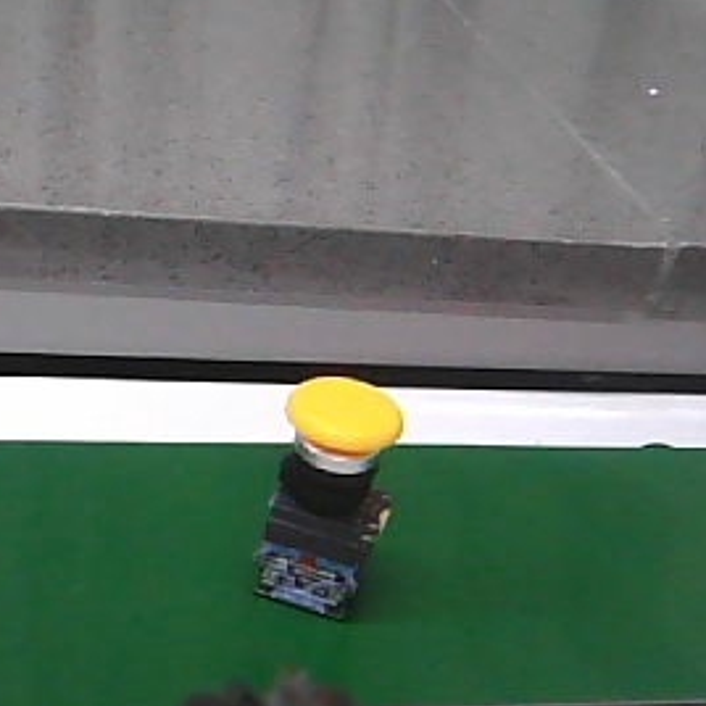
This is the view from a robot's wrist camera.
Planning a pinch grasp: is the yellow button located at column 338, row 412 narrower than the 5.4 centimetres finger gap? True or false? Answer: True
